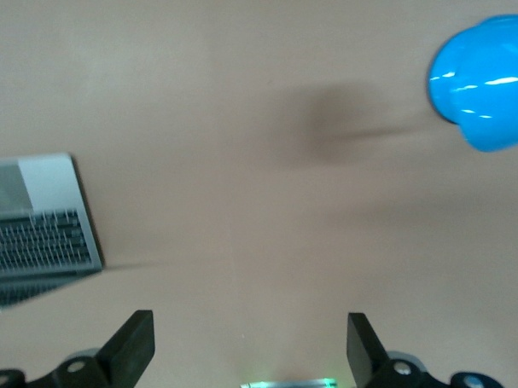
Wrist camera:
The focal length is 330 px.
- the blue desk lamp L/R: right
